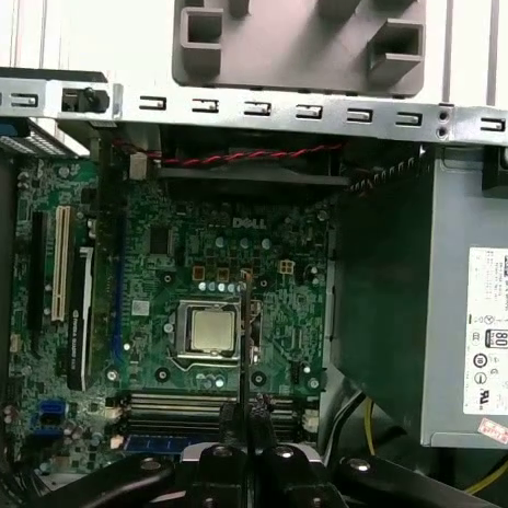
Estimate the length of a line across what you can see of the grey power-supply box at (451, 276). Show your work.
Physical span ≈ 13.8 cm
Edge pixels: (451, 149), (451, 446)
Span in pixels = 446 - 149 = 297 px
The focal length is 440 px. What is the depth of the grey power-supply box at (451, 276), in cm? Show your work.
Depth = focal length * physical span / span in pixels = 440 * 13.8 / 297 = 20.4 cm
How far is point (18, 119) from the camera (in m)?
0.200
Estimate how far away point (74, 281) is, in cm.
26.8
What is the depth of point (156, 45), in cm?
35.2
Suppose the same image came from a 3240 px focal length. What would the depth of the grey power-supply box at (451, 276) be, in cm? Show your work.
Depth = focal length * physical span / span in pixels = 3240 * 13.8 / 297 = 150.5 cm
